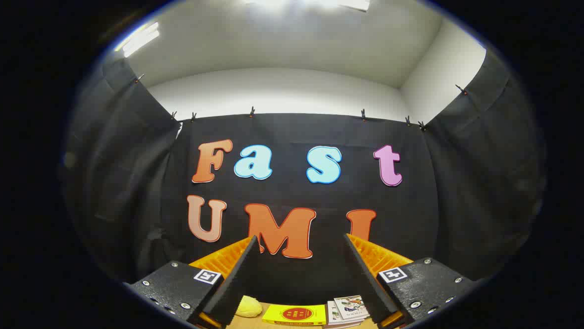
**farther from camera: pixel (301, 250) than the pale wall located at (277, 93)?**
no

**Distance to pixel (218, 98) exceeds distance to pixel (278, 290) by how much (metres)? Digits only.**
1.13

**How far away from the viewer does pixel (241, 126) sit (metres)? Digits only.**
1.07

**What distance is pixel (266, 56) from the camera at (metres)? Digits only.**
1.74

